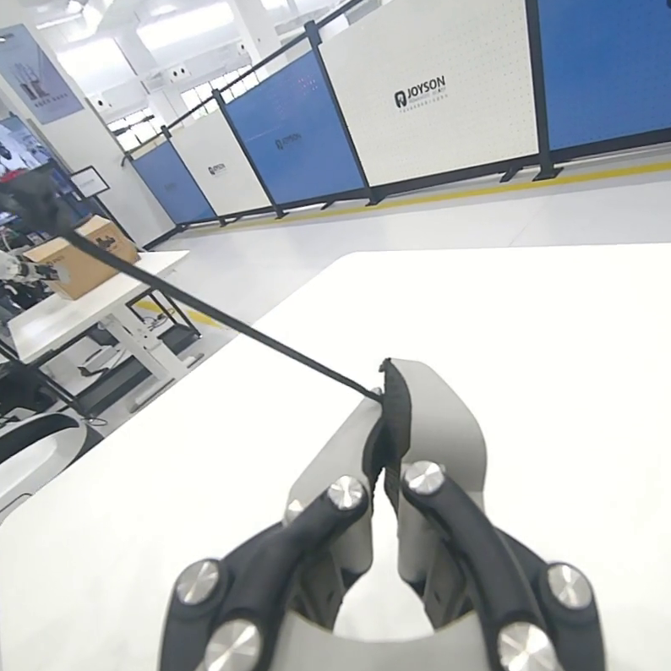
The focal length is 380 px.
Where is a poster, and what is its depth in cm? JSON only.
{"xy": [17, 55], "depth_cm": 362.2}
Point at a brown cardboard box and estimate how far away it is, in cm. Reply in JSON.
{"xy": [88, 272], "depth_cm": 134.9}
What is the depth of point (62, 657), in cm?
25.5
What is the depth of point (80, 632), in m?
0.27
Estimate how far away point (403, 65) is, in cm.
223.9
